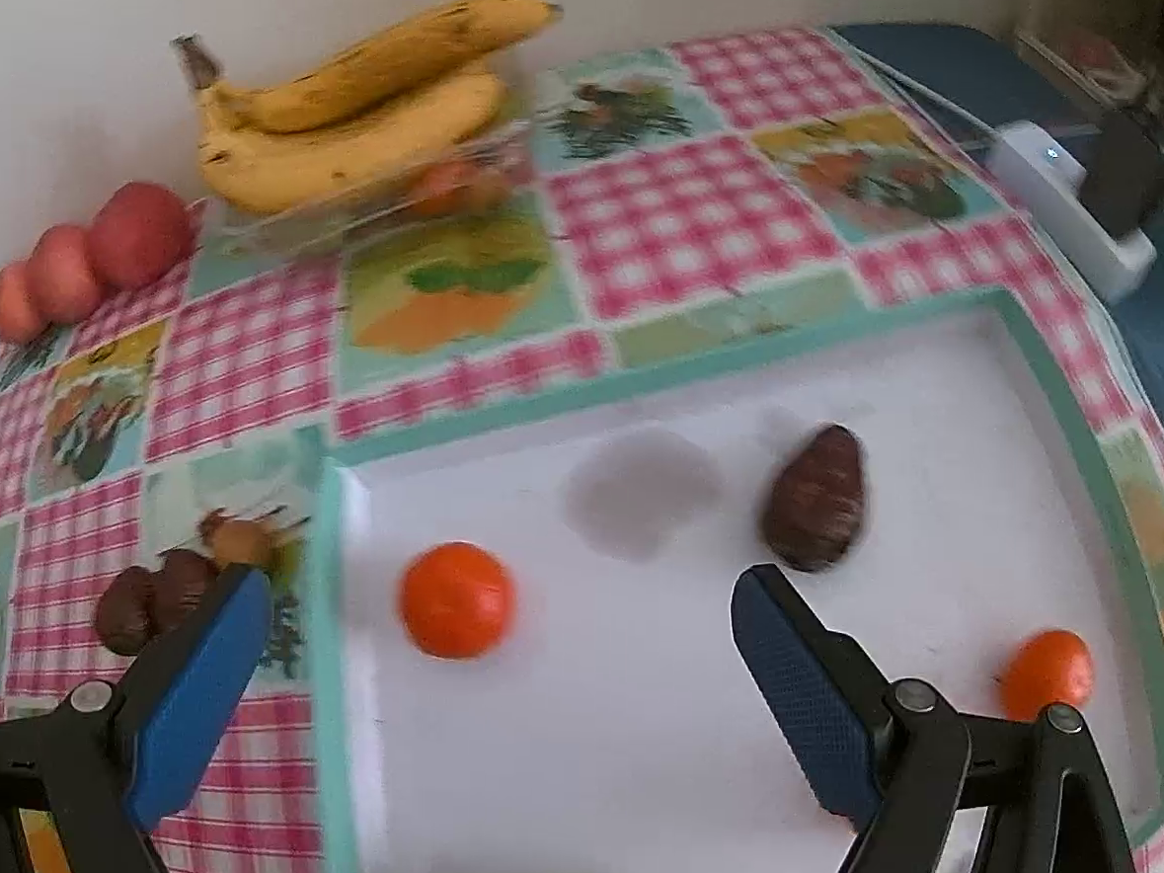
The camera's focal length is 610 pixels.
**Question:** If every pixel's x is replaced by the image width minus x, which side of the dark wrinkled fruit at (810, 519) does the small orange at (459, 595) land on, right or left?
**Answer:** right

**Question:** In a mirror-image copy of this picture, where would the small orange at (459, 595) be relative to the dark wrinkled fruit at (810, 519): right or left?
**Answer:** right

